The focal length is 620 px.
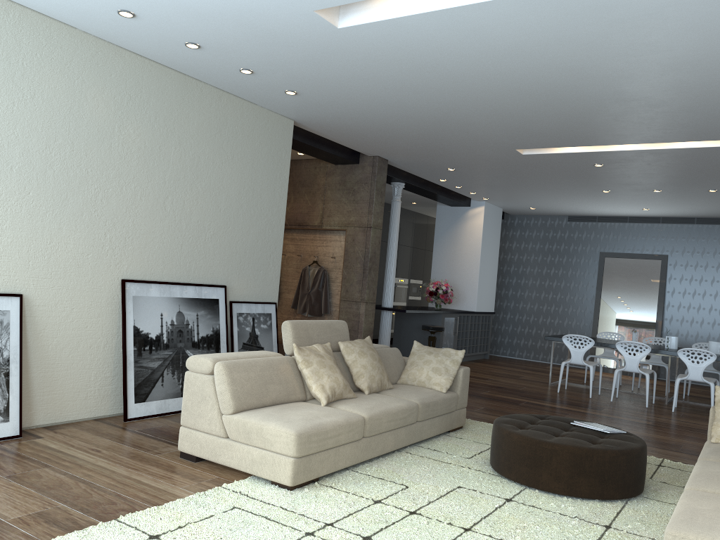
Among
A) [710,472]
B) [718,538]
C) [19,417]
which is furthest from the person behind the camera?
[19,417]

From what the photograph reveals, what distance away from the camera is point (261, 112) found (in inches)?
253

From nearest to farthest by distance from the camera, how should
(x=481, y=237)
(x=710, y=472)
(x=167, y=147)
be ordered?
1. (x=710, y=472)
2. (x=167, y=147)
3. (x=481, y=237)

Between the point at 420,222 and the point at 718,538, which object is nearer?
the point at 718,538

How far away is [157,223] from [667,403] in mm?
7030

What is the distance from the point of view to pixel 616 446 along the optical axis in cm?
408

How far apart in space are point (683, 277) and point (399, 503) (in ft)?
31.8

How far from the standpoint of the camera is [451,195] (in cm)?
1101

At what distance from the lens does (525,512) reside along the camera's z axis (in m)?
3.65

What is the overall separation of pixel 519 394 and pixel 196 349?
448 cm

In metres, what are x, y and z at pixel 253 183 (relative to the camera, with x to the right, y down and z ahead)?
(-1.09, -0.89, 6.39)

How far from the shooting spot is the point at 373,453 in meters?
4.40

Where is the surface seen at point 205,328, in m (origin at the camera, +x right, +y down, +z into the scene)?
(-1.45, 0.54, 5.84)

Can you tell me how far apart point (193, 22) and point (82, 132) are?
4.05 feet

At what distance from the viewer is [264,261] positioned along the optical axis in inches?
260

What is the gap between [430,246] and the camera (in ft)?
48.7

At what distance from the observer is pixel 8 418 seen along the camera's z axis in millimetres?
4276

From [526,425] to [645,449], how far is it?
783mm

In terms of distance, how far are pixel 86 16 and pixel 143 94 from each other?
0.85m

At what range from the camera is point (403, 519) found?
338 cm

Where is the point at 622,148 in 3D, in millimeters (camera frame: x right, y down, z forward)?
(2918, -1348, 6928)

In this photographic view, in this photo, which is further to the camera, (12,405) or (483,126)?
(483,126)

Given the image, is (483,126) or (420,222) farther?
(420,222)
